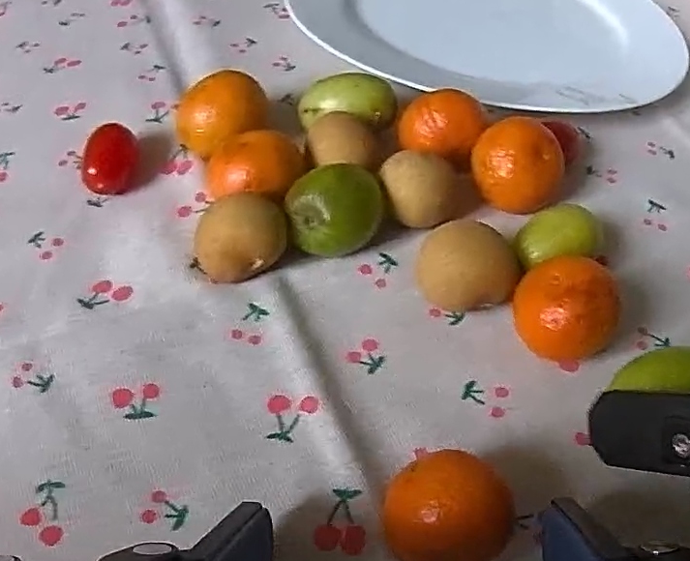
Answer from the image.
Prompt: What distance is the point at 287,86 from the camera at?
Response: Around 30.4 centimetres.

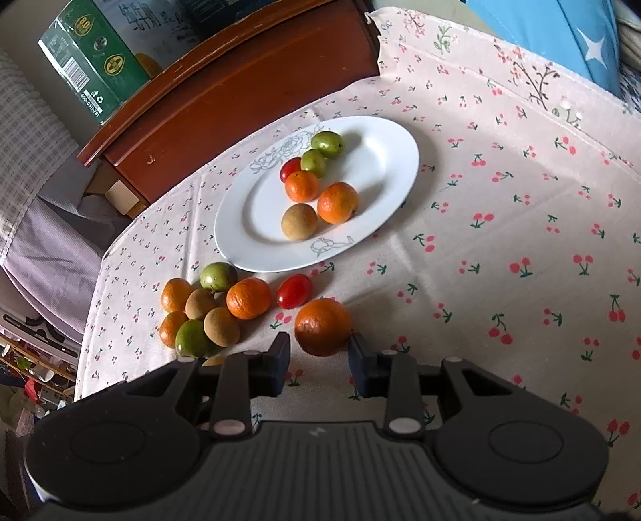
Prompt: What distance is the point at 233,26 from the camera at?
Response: Around 26.6 centimetres.

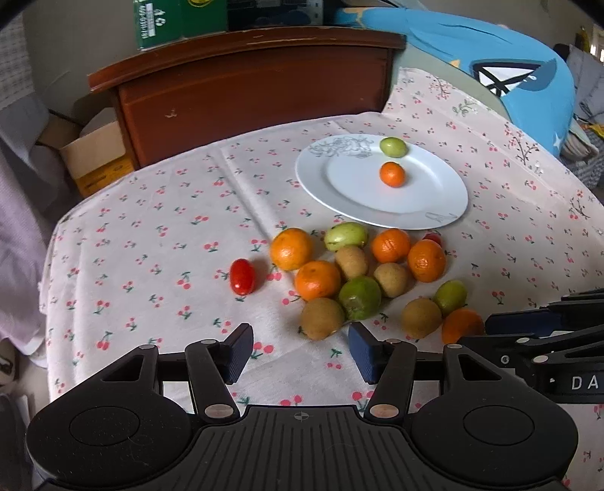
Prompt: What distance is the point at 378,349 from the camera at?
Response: Around 10.0 centimetres.

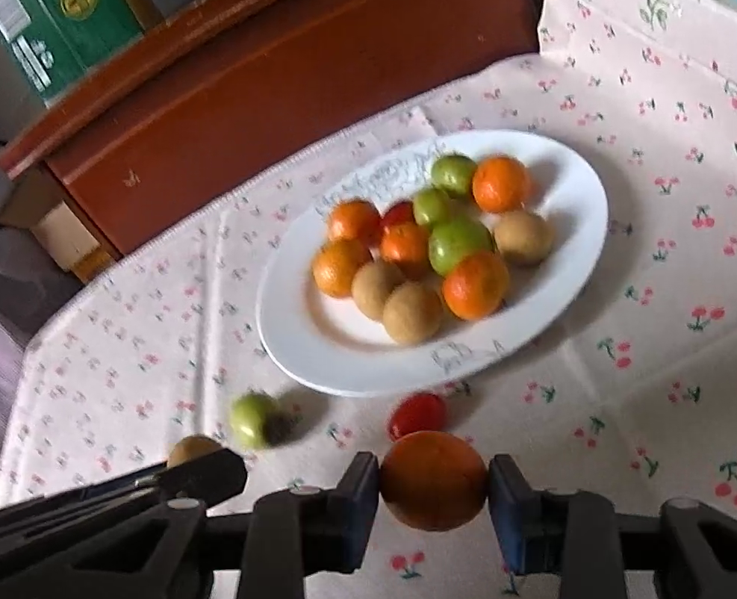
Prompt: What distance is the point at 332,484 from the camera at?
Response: Around 24.0 centimetres.

